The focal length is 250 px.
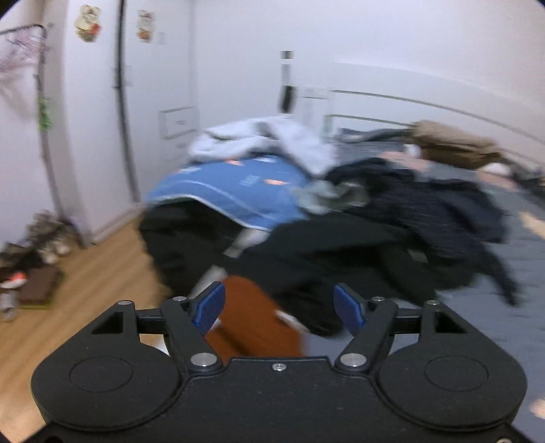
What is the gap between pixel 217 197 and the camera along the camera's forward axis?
0.588 meters

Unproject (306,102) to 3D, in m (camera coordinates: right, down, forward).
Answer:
(0.174, -0.821, 1.574)

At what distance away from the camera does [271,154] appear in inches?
31.71

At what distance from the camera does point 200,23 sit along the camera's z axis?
1.473m

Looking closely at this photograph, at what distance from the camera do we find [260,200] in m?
0.598

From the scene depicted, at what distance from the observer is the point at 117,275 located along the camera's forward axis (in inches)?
40.53

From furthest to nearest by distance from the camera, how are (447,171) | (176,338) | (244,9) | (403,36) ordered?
(244,9), (403,36), (447,171), (176,338)

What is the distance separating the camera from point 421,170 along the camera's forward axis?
94.0 centimetres

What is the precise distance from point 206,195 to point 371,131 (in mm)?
1228

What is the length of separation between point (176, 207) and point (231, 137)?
0.293 meters

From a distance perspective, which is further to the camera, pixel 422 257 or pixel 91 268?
pixel 91 268

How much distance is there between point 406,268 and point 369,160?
27.4cm

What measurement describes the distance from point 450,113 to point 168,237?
1622mm

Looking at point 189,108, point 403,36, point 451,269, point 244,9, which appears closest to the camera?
point 451,269

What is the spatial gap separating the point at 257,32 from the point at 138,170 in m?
1.263

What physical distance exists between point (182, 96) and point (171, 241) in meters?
1.498

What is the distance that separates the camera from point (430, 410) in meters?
0.034

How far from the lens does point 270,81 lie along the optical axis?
1.584 metres

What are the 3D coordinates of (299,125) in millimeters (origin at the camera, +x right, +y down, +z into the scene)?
(74, -376, 919)

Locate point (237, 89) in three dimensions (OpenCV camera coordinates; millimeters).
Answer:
(-317, -1005, 1688)

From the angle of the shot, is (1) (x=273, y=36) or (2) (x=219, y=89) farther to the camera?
(2) (x=219, y=89)

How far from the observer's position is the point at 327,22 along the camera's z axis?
1.254 metres
